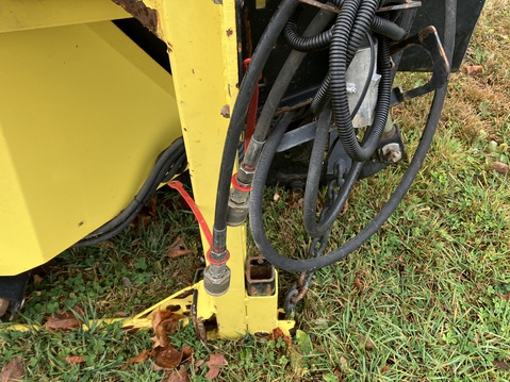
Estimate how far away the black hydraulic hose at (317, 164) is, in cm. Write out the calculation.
Edges: (319, 114), (317, 238)
Physical span ≈ 24.9 cm
Apparent span = √((319 − 317)² + (238 − 114)²) = 124 px
Focal length ≈ 500 px
Distance = focal length × physical span / apparent span = 500 × 24.9 / 124 = 100.4 cm
